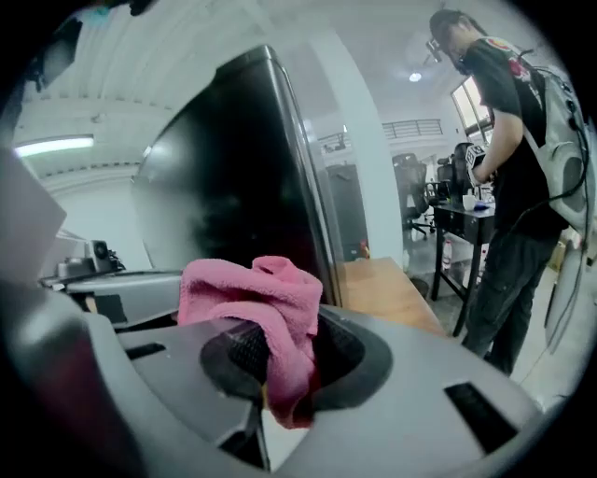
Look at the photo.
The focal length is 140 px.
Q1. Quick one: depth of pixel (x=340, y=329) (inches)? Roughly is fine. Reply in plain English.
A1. Measured from the camera, pixel (x=340, y=329) is 3in away.

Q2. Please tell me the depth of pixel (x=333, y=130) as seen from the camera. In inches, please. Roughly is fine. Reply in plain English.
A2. From where the picture was taken, pixel (x=333, y=130) is about 201in away.

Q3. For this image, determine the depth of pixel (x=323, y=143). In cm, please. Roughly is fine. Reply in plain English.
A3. From the lens, pixel (x=323, y=143) is about 566cm away.

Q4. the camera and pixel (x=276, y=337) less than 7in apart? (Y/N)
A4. Y

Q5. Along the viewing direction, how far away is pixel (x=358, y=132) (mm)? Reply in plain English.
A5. Looking through the camera, pixel (x=358, y=132) is about 727mm away.

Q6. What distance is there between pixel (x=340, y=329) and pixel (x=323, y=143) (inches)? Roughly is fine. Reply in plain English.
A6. Straight-line distance, pixel (x=340, y=329) to pixel (x=323, y=143): 280in.

